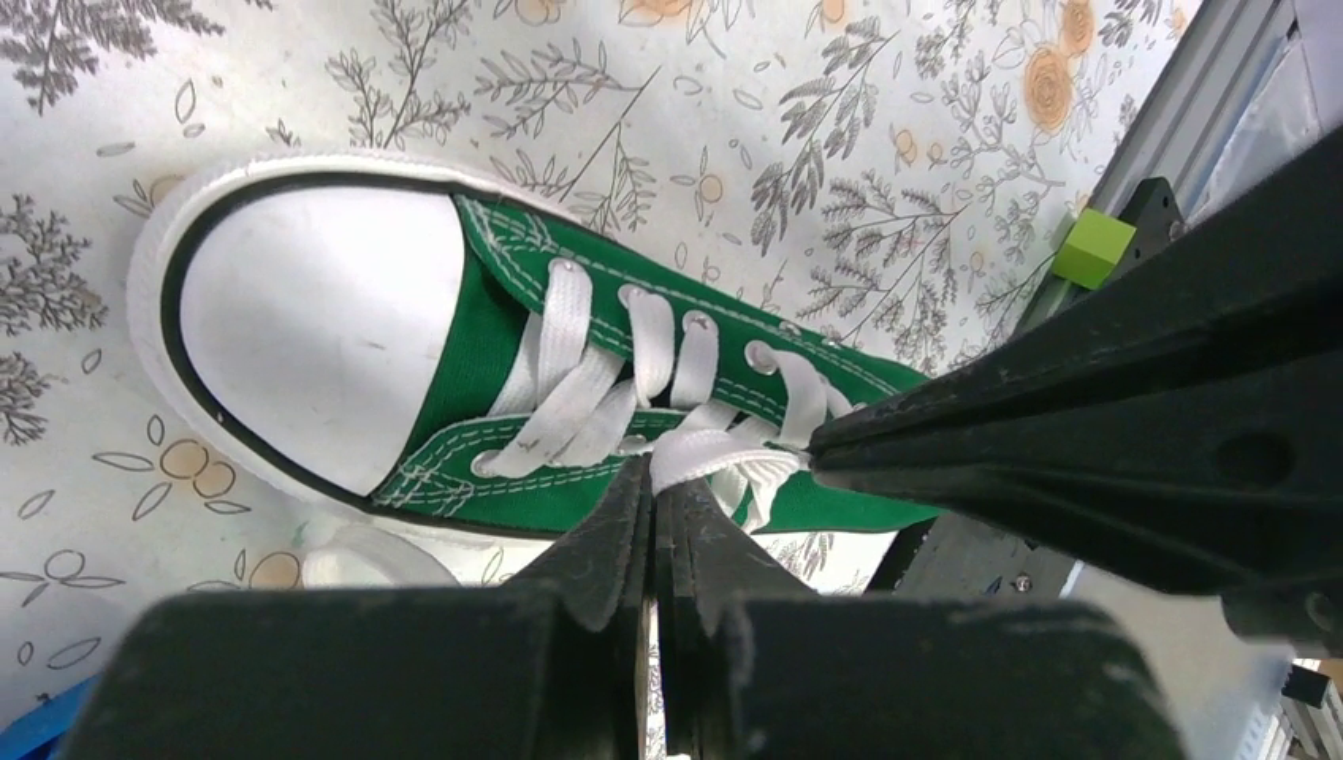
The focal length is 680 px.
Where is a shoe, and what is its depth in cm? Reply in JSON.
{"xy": [426, 352], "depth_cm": 14.6}
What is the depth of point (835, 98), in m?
0.26
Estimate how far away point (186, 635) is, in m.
0.03
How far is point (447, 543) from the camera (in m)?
0.19
